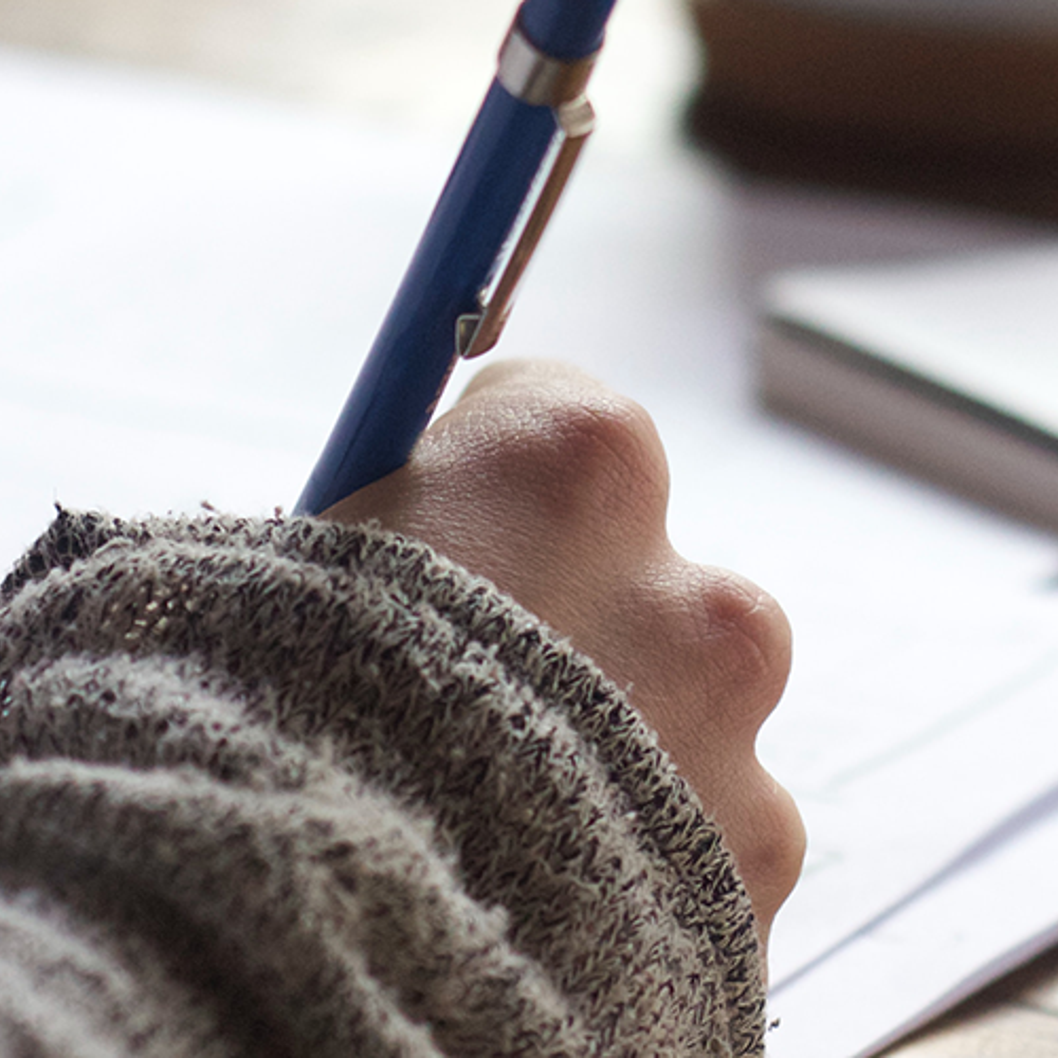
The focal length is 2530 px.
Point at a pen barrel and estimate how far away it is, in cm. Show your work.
Location: (436, 299)
Edges: (318, 511), (530, 104)
Size in pixels = √((530 - 318)² + (511 - 104)²) = 459 px
Physical size ≈ 5.9 cm
Distance = focal length × physical size / size in pixels = 2530 × 5.9 / 459 = 32.5 cm
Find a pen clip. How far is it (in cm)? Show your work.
Location: (574, 132)
Edges: (485, 352), (557, 60)
Size in pixels = √((557 - 485)² + (352 - 60)²) = 301 px
Physical size ≈ 3.7 cm
Distance = focal length × physical size / size in pixels = 2530 × 3.7 / 301 = 31.1 cm
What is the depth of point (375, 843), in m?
0.274
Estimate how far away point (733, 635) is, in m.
0.333
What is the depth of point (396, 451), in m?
0.334
